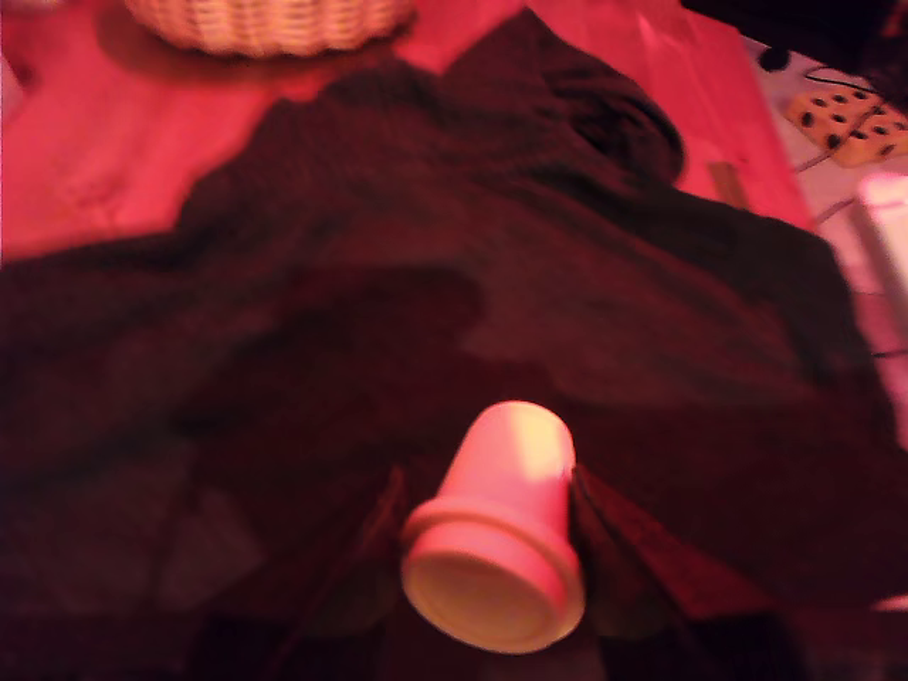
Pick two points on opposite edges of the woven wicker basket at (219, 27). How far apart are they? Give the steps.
Actual size ~ 16.2 cm
Opposite edges: (151, 28), (393, 28)
Size in pixels = 393 - 151 = 242 px
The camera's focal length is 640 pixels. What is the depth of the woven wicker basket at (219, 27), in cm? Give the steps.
Depth = focal length * actual size / size in pixels = 640 * 16.2 / 242 = 42.8 cm
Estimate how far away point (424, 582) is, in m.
0.114
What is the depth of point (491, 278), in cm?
31.0
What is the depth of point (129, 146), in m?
0.378
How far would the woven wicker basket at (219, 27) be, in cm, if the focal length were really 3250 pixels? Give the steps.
Depth = focal length * actual size / size in pixels = 3250 * 16.2 / 242 = 217.6 cm
